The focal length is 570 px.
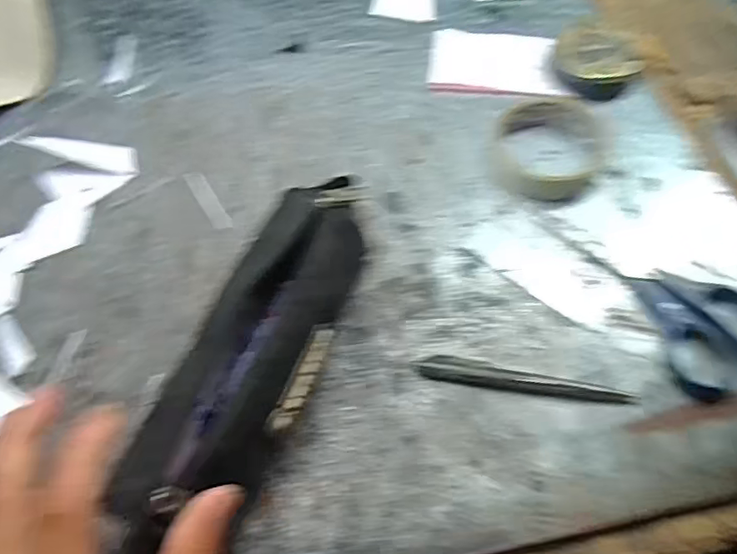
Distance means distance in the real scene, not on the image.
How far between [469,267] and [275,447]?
0.179 meters

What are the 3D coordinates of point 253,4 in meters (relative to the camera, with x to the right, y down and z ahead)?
(-0.112, -0.267, 0.557)

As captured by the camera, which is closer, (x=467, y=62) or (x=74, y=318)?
(x=74, y=318)

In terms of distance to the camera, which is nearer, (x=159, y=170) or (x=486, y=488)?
(x=486, y=488)

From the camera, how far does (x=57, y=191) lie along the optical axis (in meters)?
0.447

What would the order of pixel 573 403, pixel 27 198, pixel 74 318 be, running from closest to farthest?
1. pixel 573 403
2. pixel 74 318
3. pixel 27 198

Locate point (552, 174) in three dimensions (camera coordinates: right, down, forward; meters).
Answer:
(0.140, -0.078, 0.432)

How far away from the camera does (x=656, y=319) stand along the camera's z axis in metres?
0.364

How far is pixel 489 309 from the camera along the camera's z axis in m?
0.385

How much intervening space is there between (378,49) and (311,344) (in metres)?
0.305

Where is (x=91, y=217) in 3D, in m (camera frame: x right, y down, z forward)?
(-0.212, -0.046, 0.434)

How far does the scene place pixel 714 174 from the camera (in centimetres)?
42.5

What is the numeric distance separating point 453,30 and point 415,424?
14.13 inches

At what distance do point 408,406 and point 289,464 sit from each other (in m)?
0.080

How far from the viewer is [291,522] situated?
1.058 ft

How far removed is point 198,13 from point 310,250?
347 mm

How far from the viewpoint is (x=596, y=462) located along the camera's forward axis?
326 mm

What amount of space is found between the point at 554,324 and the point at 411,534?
0.528 ft

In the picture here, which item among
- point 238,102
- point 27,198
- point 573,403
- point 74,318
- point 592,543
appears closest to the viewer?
point 592,543

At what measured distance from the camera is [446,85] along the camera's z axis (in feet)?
1.591

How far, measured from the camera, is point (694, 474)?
0.320 m

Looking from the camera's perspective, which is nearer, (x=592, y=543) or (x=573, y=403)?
(x=592, y=543)

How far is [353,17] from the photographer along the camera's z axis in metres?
0.539
